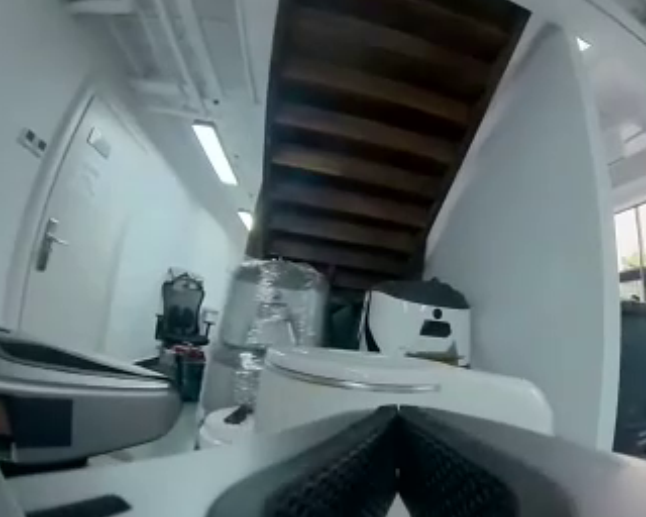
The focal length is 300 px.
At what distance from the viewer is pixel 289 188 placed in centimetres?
228.4

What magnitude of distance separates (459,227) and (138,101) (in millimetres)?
3009

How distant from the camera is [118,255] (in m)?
2.85

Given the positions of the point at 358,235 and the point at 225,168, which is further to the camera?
the point at 225,168

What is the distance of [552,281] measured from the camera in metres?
1.02

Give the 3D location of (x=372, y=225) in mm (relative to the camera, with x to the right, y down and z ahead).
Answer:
(403, -279, 2501)

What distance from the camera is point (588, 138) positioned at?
34.68 inches

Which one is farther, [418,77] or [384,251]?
[384,251]

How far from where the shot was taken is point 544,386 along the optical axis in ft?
3.13

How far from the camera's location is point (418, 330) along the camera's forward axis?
1.41 m

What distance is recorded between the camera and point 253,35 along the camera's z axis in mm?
1723

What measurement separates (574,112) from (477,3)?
33.68 inches

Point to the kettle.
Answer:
[404,384]

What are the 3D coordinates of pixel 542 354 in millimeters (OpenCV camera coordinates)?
(882, 402, 1006)

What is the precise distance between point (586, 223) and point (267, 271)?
4.743 ft

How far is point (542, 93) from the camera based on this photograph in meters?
1.20

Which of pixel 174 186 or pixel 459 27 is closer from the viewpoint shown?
pixel 459 27

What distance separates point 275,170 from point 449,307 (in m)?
1.50
